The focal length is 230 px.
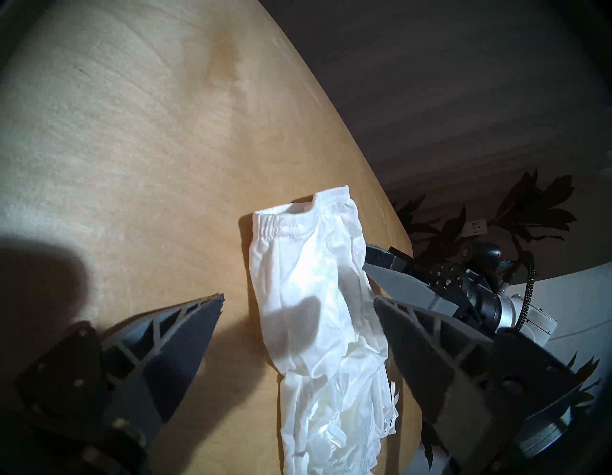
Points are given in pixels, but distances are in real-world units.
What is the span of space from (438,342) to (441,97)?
1046 mm

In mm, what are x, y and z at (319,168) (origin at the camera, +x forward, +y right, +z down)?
(257, 19, -75)

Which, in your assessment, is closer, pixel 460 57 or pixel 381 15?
pixel 381 15

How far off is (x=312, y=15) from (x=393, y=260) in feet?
2.618

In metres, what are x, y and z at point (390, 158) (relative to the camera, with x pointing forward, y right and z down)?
(1.098, 0.430, -0.379)

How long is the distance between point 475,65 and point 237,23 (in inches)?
36.24

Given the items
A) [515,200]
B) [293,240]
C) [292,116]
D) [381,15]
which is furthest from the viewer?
[515,200]

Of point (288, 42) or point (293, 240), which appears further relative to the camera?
point (288, 42)

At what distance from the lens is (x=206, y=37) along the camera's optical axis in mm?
144

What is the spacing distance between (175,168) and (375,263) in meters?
0.245

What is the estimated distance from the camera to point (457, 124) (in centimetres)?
89.0

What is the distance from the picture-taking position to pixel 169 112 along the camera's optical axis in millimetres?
115

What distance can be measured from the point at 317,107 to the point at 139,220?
26.4 cm

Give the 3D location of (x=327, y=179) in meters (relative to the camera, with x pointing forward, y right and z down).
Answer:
(0.270, 0.029, -0.066)

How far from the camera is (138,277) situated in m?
0.091

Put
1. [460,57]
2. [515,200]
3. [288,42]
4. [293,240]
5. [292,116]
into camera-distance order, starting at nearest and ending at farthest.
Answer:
[293,240] < [292,116] < [288,42] < [460,57] < [515,200]

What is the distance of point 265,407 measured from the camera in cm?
13.4

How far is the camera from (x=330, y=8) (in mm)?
594

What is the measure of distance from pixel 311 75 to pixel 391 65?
65.8 centimetres

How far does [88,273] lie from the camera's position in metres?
0.075

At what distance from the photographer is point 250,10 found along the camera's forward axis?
0.198 metres

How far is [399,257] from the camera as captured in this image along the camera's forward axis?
0.947 feet

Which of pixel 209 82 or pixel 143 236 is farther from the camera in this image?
pixel 209 82
